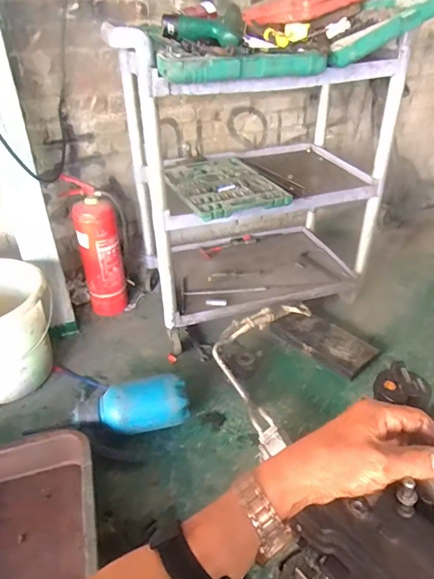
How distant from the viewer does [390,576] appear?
34.9cm

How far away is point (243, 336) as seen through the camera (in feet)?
4.353

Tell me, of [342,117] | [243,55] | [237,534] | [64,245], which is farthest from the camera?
[342,117]

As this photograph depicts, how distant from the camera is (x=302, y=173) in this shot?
1.434 meters

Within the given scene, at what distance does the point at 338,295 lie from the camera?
1.513 metres

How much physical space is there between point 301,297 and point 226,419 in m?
0.472

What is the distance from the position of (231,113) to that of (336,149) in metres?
0.537

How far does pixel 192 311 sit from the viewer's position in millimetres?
1330

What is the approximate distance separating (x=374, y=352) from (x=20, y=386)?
1.000 m

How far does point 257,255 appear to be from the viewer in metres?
1.556

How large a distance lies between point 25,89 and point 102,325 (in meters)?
0.746

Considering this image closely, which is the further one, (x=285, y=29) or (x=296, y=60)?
(x=285, y=29)

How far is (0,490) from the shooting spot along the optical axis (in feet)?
3.222

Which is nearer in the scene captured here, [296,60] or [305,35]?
[296,60]

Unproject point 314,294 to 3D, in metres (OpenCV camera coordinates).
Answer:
(0.314, 0.017, 1.400)

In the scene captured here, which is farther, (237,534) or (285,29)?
(285,29)

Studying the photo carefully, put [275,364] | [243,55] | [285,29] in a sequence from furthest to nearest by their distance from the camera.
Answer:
[275,364], [285,29], [243,55]

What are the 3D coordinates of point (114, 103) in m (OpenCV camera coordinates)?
(-0.324, -0.586, 1.368)

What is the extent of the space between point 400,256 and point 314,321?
1.691 feet

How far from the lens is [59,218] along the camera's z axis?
144.3 centimetres

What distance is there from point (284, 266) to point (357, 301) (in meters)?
0.276

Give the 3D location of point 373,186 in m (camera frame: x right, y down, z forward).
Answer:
(0.451, -0.297, 1.247)

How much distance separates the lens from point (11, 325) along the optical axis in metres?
1.095
